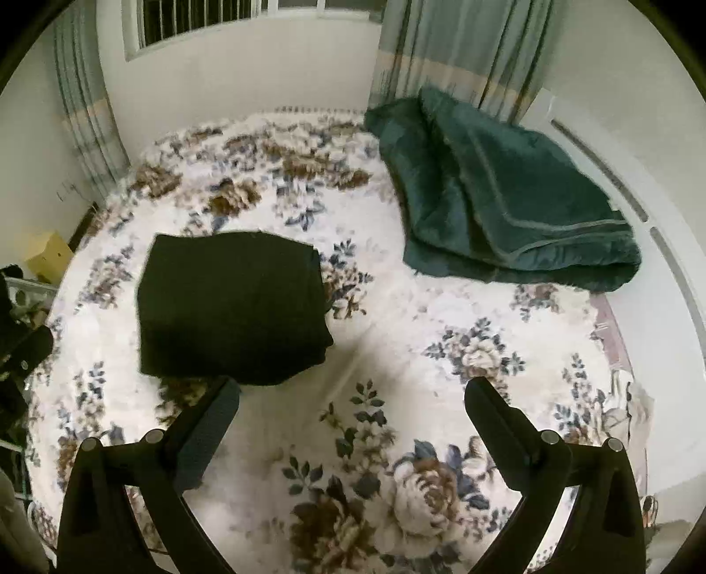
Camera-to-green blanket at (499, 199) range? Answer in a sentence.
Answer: The image puts the green blanket at (499, 199) at a depth of 16.1 in.
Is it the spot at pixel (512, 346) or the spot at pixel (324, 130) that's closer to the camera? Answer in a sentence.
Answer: Depth-wise, of the spot at pixel (512, 346) and the spot at pixel (324, 130), the nearer is the spot at pixel (512, 346).
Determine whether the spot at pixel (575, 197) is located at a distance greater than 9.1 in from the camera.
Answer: Yes.
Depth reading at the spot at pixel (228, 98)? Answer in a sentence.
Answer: In this image, the depth of the spot at pixel (228, 98) is roughly 39.1 in.
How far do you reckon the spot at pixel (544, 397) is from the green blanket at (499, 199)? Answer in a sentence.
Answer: The segment joining the spot at pixel (544, 397) and the green blanket at (499, 199) has a length of 16.8 in.
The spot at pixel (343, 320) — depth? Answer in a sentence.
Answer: The depth of the spot at pixel (343, 320) is 19.2 in.
